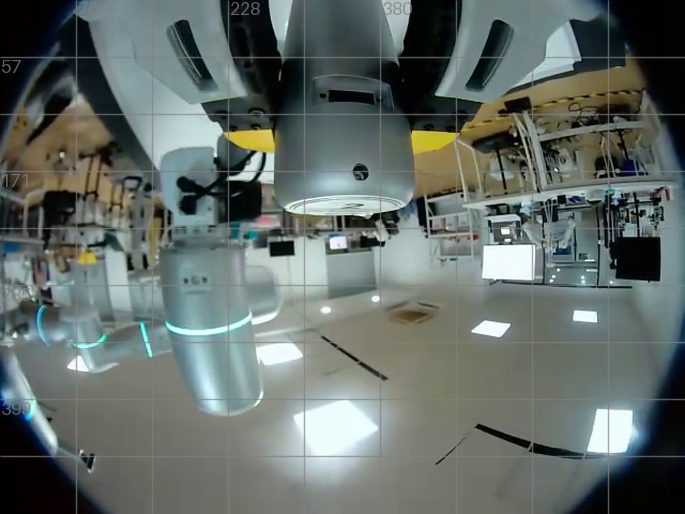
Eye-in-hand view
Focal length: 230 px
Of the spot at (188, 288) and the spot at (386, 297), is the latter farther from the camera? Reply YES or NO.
YES

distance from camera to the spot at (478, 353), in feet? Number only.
8.1

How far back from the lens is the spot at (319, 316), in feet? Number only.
15.5

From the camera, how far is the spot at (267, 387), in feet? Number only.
7.5

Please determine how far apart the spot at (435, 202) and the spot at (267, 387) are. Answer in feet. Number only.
16.2

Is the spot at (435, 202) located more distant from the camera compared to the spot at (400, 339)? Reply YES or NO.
YES

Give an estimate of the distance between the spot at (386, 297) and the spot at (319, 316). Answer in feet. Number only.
6.2

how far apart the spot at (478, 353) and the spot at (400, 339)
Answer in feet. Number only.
4.3

